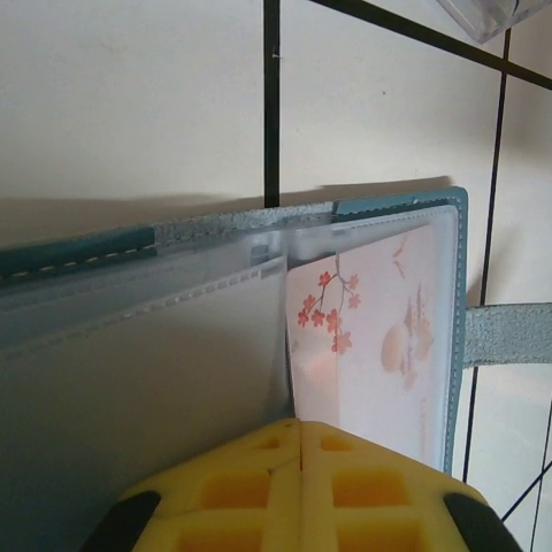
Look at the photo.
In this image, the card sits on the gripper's right.
